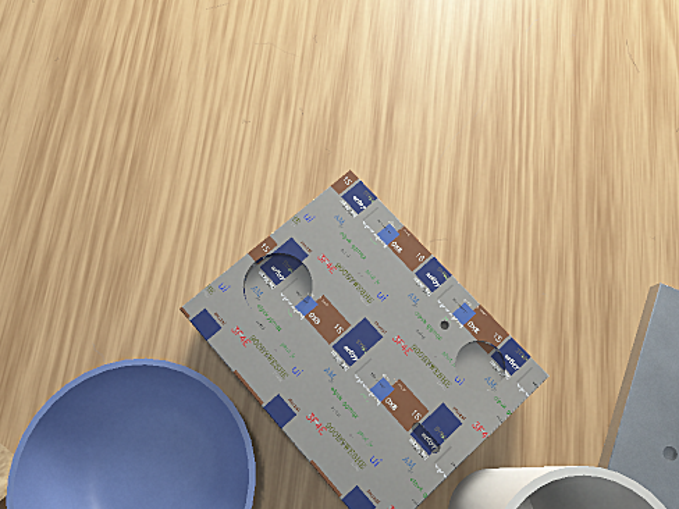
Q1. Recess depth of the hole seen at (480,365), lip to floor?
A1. 0.3 cm

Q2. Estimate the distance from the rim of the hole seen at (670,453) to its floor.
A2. 0.3 cm

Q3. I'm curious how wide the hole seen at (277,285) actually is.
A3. 3.4 cm

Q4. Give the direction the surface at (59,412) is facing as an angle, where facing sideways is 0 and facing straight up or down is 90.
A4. 24 deg

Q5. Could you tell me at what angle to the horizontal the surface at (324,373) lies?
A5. 0 deg

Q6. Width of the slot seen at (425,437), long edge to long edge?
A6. 0.5 cm

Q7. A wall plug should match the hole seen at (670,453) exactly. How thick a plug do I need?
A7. 0.8 cm

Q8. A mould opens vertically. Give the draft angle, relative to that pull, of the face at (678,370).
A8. 90 deg

